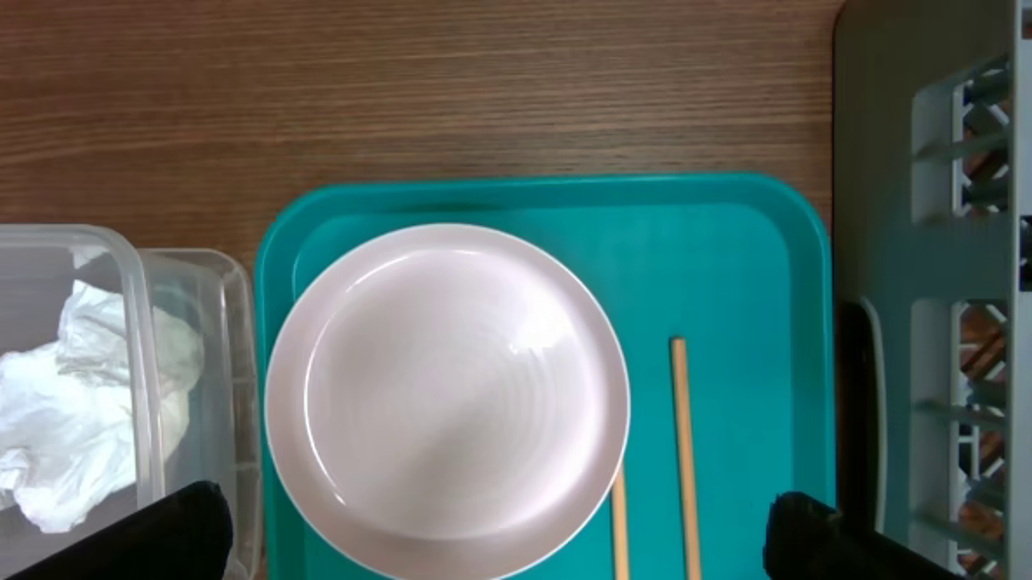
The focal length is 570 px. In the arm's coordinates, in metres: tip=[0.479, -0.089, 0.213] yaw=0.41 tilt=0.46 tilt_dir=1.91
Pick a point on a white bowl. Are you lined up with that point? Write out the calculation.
White bowl: pixel (450, 388)
Going straight down, the gripper lands at: (484, 375)
Offset right in the image ≈ -0.018 m
Offset up in the image ≈ -0.006 m
Image right, in the arm's axes = (cos(yaw), sin(yaw)) = (cos(0.41), sin(0.41)) = (0.917, 0.399)
Image up, in the arm's axes = (-sin(yaw), cos(yaw)) = (-0.399, 0.917)
Move = offset right · image right + offset up · image up = -0.018 · (0.917, 0.399) + (-0.006) · (-0.399, 0.917) = (-0.014, -0.013) m
Target = tip + move = (0.479, -0.089) + (-0.014, -0.013) = (0.465, -0.102) m
Length of the move = √((-0.014)² + (-0.013)²) = 0.019 m
Lined up (within 0.02 m)? 0.019 < 0.02, so yes
